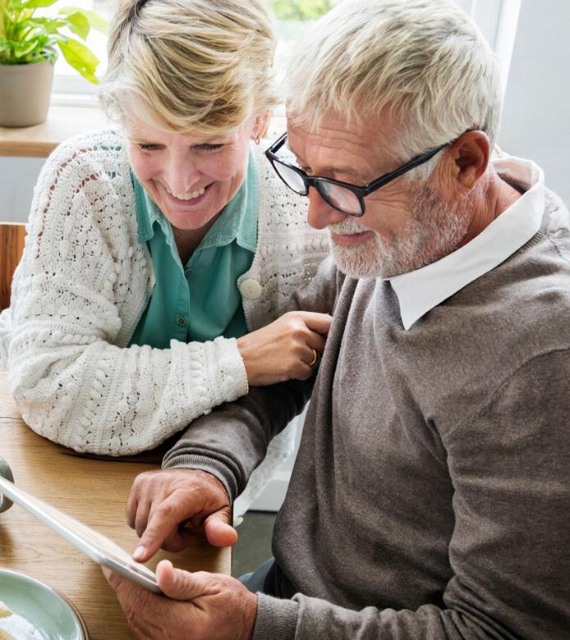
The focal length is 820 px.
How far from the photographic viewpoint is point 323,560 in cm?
124

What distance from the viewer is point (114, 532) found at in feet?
3.62

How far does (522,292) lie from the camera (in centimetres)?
99

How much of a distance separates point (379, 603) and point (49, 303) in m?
0.67

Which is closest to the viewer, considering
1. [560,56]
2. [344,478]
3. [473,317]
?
[473,317]

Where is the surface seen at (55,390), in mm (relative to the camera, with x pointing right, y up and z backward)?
(-347, -108, -1234)

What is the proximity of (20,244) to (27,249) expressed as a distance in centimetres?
42

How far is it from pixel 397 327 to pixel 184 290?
1.48 feet

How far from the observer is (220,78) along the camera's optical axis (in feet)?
3.86

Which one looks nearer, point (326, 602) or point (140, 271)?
point (326, 602)

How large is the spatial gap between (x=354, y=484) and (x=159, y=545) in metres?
0.31

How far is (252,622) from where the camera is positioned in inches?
39.3

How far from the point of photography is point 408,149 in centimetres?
98

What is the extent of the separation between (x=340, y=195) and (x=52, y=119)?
4.47 ft

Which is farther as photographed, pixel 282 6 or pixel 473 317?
pixel 282 6

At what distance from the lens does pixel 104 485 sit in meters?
1.19

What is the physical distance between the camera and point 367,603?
118cm

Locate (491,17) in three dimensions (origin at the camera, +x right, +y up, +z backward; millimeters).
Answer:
(497, 729, -1964)

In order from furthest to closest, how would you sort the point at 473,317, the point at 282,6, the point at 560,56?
the point at 282,6 → the point at 560,56 → the point at 473,317

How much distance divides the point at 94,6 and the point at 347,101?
156cm

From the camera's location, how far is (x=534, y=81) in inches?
72.4

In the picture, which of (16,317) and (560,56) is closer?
(16,317)

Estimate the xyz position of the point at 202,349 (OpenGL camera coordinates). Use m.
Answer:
(-0.13, -0.05, -1.29)
